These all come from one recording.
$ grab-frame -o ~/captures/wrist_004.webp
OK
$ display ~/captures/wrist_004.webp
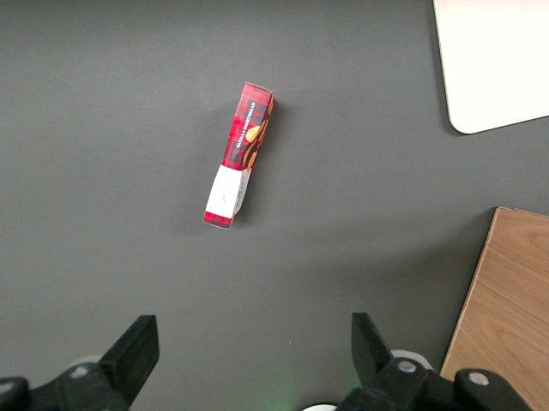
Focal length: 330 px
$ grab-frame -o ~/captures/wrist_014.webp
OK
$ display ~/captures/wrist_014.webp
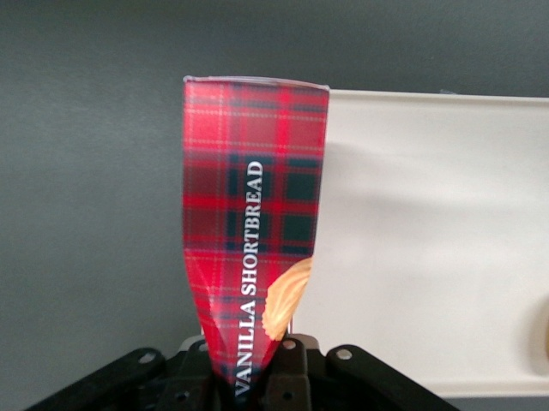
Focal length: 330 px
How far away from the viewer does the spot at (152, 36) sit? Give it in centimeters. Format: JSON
{"answer_cm": 26.1}
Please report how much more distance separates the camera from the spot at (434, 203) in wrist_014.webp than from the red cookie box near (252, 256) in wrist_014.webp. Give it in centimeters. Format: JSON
{"answer_cm": 18.9}
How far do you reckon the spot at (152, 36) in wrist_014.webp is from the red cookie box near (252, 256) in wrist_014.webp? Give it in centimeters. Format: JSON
{"answer_cm": 23.6}
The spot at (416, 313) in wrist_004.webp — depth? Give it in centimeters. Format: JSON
{"answer_cm": 63.3}
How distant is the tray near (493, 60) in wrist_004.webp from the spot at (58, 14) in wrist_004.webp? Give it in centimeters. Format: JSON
{"answer_cm": 71.4}
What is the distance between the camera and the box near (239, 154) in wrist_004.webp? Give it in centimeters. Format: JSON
{"answer_cm": 47.7}
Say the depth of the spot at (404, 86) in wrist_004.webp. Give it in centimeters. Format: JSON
{"answer_cm": 55.6}
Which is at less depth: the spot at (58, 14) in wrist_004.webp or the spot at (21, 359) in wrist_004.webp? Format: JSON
{"answer": "spot at (58, 14) in wrist_004.webp"}
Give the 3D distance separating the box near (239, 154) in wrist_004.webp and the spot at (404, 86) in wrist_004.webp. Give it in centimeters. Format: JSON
{"answer_cm": 30.6}
